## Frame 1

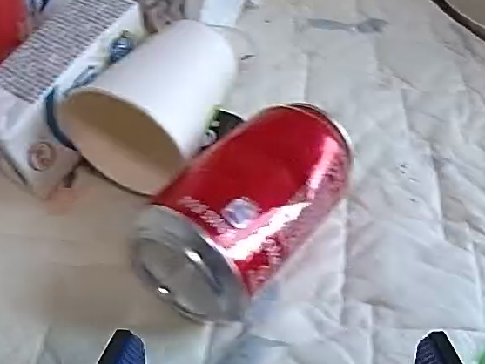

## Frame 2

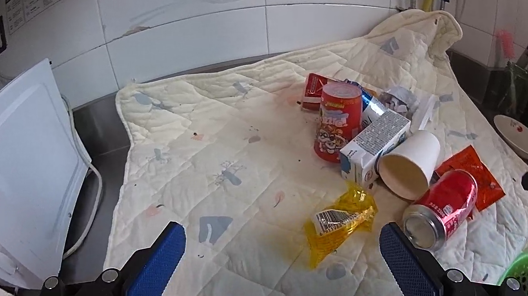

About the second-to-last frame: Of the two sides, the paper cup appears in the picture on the left.
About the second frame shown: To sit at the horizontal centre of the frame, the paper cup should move left.
